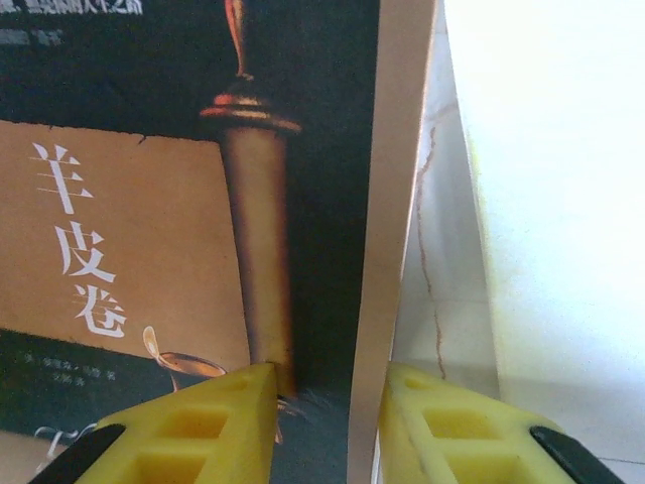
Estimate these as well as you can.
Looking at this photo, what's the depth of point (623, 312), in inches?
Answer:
About 2.7 in
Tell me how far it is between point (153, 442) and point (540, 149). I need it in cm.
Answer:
About 7.5 cm
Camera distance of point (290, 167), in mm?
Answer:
About 64 mm
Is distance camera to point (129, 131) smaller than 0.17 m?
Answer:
Yes
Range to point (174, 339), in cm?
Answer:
About 9.3 cm
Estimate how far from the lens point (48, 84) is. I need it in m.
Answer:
About 0.070 m
